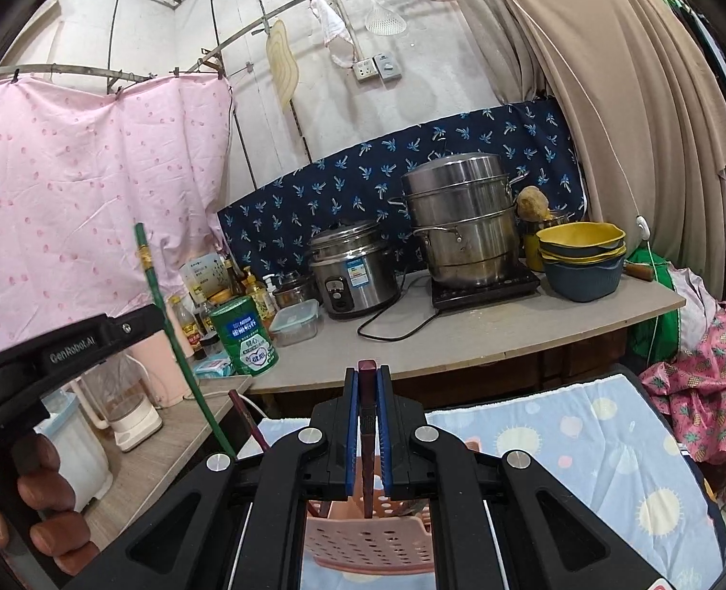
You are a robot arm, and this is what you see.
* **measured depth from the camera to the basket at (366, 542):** 17.7 cm
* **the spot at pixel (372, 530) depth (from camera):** 16.6 cm
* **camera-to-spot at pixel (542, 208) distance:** 69.1 cm
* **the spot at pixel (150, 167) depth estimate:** 80.8 cm
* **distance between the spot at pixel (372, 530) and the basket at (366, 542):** 3.0 cm
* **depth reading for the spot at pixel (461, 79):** 89.0 cm
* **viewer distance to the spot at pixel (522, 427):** 34.0 cm
